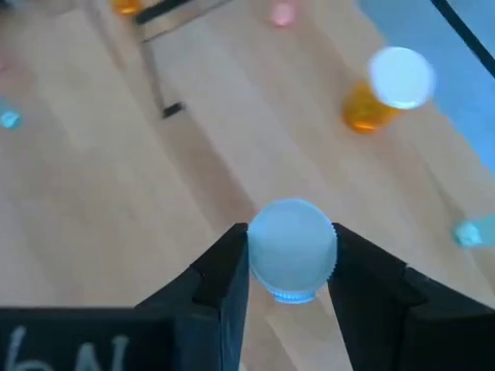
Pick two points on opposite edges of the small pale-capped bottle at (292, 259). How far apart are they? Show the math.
True size ≈ 3.0 cm
Edges: (292, 198), (292, 303)
Apparent size = 303 − 198 = 105 px
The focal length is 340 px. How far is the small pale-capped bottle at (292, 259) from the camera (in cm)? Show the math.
Depth = focal length × true size / apparent size = 340 × 3.0 / 105 = 9.7 cm
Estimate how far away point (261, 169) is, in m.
0.274
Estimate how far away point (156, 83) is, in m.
0.439
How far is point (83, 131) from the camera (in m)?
0.413
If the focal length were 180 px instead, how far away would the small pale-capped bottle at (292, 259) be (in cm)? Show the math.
Depth = focal length × true size / apparent size = 180 × 3.0 / 105 = 5.1 cm
